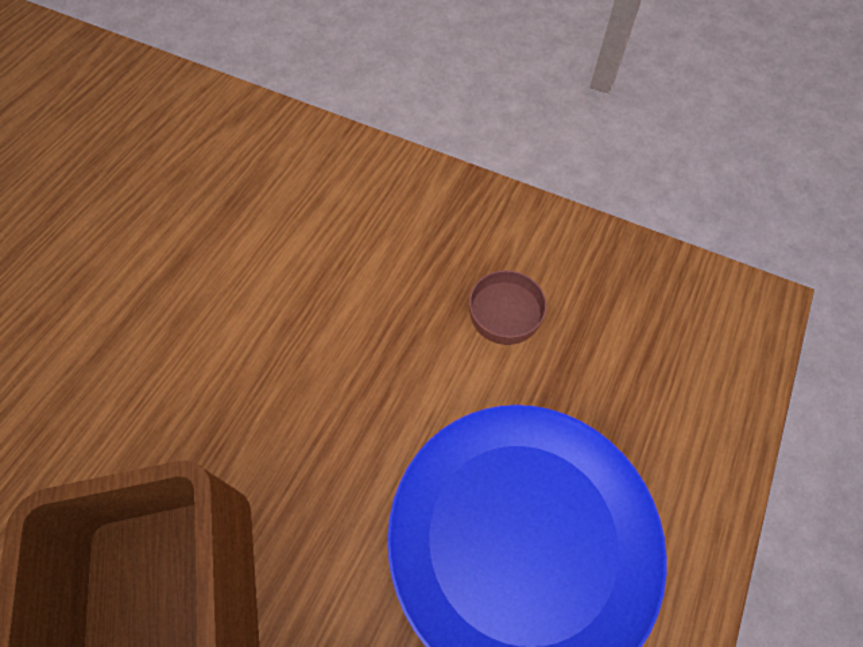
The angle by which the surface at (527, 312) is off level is 0°.
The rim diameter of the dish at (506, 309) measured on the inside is 5 cm.
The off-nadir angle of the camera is 28°.
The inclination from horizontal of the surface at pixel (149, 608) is 0°.
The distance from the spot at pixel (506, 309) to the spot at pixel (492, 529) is 16 cm.
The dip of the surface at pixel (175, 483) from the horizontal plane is 89°.
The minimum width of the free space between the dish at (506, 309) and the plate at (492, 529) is 5 cm.
